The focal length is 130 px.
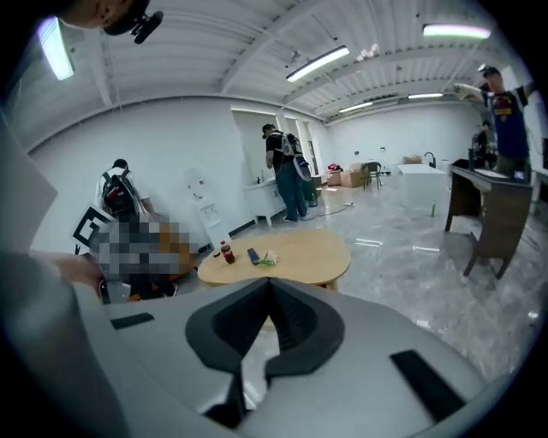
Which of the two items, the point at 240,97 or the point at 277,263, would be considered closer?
the point at 277,263

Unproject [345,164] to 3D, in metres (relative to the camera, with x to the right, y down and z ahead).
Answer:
(2.962, -2.081, 4.679)

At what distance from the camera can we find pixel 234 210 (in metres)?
2.404

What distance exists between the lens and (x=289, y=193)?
2.063 metres

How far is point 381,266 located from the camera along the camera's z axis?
0.898 m

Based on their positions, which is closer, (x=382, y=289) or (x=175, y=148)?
(x=382, y=289)

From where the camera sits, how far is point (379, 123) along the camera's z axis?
10.290 feet

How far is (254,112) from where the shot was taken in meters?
2.632

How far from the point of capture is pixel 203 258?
186.6cm

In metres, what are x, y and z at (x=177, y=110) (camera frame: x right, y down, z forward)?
(-1.565, -1.734, 1.492)

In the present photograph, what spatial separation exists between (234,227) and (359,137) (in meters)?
5.225

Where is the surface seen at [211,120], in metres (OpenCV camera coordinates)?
(-1.114, -1.733, 1.906)

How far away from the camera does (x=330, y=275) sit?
0.523 meters

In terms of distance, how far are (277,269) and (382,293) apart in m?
0.815

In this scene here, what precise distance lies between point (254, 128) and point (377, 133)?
422.5 centimetres

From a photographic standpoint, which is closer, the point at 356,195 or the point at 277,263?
the point at 277,263

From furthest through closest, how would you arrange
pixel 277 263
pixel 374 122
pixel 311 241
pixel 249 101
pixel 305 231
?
pixel 374 122, pixel 249 101, pixel 305 231, pixel 311 241, pixel 277 263

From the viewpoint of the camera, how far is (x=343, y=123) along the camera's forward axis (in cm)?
399.6

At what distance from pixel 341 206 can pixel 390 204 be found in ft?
3.015

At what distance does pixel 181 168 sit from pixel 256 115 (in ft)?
7.267

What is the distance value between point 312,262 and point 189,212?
6.515 feet

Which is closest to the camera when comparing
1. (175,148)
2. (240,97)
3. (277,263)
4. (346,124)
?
(277,263)

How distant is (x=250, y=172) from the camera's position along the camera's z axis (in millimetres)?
2647
